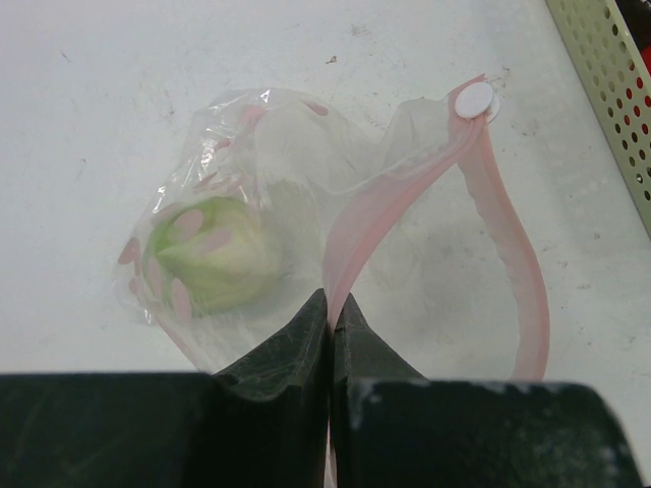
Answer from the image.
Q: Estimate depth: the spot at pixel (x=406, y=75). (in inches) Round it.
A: 16 inches.
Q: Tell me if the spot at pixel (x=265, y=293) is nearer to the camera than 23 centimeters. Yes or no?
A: No.
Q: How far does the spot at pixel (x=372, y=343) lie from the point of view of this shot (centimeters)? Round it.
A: 10 centimeters.
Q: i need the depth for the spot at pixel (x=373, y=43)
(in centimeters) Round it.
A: 41 centimeters.
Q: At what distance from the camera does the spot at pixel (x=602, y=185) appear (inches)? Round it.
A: 14 inches.
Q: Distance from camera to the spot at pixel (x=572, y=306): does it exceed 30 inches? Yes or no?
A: No.
